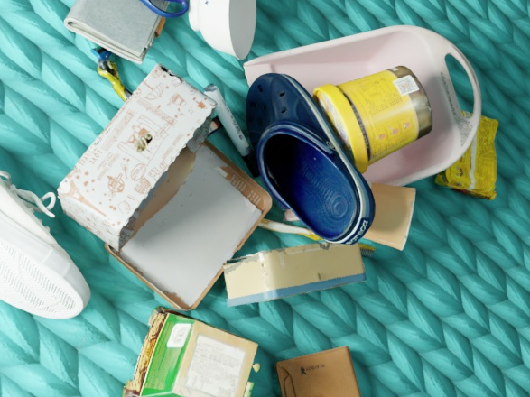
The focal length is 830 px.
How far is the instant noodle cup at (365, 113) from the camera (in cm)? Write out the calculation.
Edge pixels: (337, 133), (420, 83)
Physical span across the view ≈ 11.8 cm
Span in the image = √((420 − 337)² + (133 − 83)²) = 97 px
Distance from the camera = focal length × physical span / span in the image = 830 × 11.8 / 97 = 101.0 cm
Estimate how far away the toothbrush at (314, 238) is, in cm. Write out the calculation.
Edge pixels: (260, 222), (374, 251)
Physical span across the view ≈ 15.1 cm
Span in the image = √((374 − 260)² + (251 − 222)²) = 118 px
Distance from the camera = focal length × physical span / span in the image = 830 × 15.1 / 118 = 106.2 cm
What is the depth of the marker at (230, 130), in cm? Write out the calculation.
Edge pixels: (207, 85), (258, 174)
Physical span across the view ≈ 12.9 cm
Span in the image = √((258 − 207)² + (174 − 85)²) = 103 px
Distance from the camera = focal length × physical span / span in the image = 830 × 12.9 / 103 = 104.0 cm
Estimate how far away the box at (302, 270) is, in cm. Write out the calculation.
Edge pixels: (224, 282), (361, 257)
Physical span across the view ≈ 16.4 cm
Span in the image = √((361 − 224)² + (282 − 257)²) = 139 px
Distance from the camera = focal length × physical span / span in the image = 830 × 16.4 / 139 = 97.9 cm
